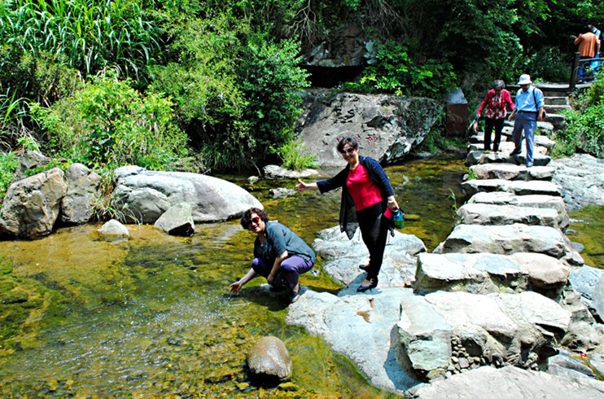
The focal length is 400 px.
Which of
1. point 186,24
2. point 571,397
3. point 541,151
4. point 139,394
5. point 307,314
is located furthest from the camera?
point 186,24

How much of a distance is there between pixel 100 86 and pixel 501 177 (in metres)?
7.79

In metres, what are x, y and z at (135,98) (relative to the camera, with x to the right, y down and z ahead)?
(-3.32, -2.02, 7.95)

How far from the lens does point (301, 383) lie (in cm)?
311

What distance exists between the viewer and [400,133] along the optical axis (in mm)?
11859

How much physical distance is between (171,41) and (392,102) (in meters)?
6.79

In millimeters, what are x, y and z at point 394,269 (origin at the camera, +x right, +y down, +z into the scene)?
(1156, 871, 4992)

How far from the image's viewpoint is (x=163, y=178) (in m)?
7.24

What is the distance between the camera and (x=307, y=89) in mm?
13625

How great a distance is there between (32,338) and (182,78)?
778cm

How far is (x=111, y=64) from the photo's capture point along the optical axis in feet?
32.1

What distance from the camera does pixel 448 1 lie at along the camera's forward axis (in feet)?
43.7

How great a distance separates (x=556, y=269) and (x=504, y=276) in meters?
0.57

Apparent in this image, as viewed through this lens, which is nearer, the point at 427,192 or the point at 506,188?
the point at 506,188

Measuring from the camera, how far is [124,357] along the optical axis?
3322 mm

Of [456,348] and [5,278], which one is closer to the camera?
[456,348]

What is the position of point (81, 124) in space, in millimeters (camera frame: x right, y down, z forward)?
(-4462, -1526, 8086)

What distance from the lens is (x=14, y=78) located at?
8.55 meters

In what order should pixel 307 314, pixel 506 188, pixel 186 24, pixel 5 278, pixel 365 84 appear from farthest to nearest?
pixel 365 84
pixel 186 24
pixel 506 188
pixel 5 278
pixel 307 314

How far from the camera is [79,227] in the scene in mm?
6605

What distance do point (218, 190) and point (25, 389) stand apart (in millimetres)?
4753

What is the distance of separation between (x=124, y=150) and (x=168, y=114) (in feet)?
4.12

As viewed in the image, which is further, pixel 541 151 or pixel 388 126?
pixel 388 126
